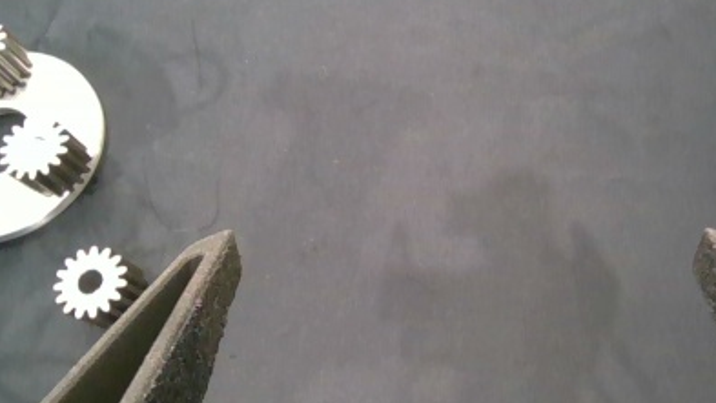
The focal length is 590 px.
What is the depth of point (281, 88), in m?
0.392
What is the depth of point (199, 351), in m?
0.103
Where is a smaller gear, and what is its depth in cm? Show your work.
Location: (99, 285)
Edge pixels: (75, 316), (119, 255)
Apparent size = sqrt((119 - 75)^2 + (316 - 255)^2) = 75 px
Actual size: about 4.0 cm
Distance = focal length * actual size / apparent size = 590 * 4.0 / 75 = 31.5 cm
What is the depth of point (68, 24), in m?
0.422
